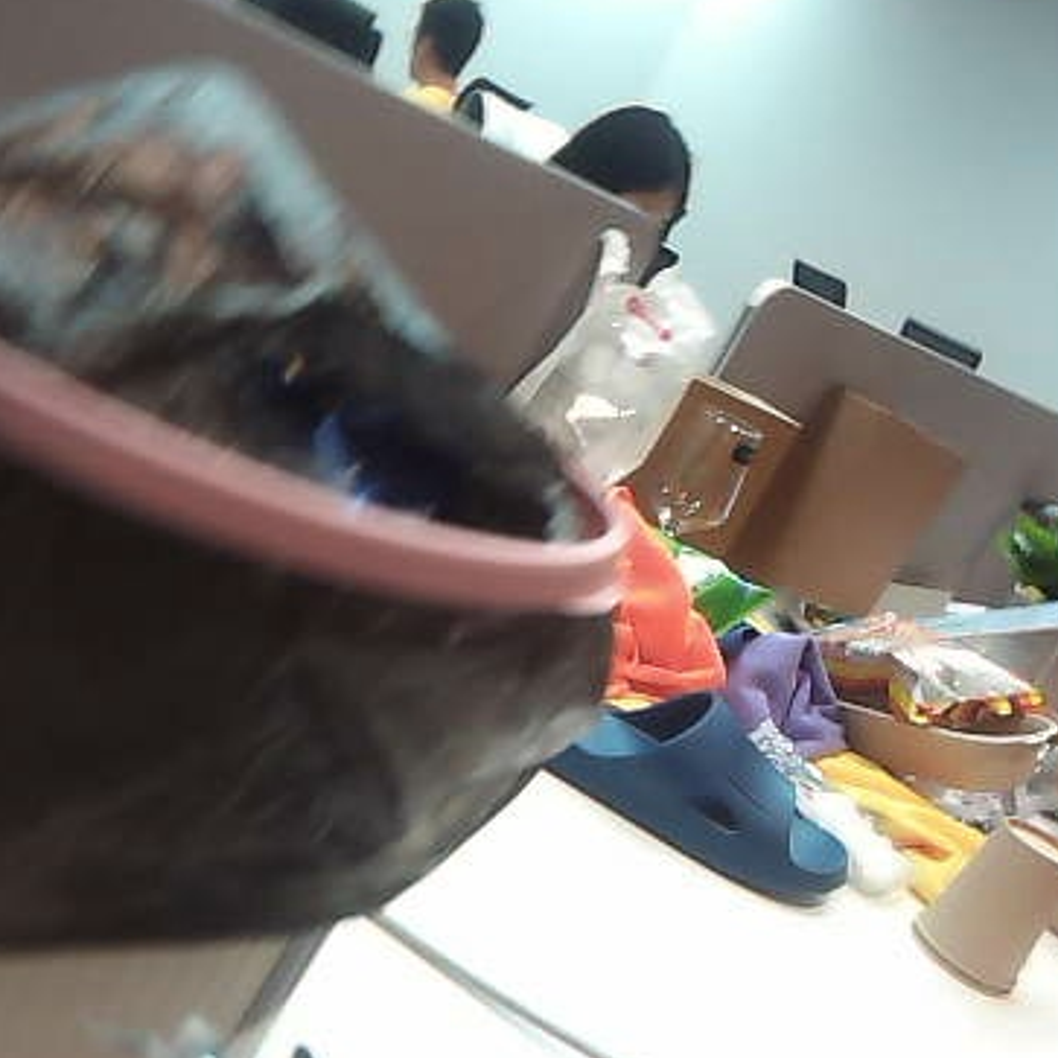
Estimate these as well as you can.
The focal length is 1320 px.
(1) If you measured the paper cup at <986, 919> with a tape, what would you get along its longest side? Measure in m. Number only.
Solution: 0.110
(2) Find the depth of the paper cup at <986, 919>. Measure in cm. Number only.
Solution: 88.9
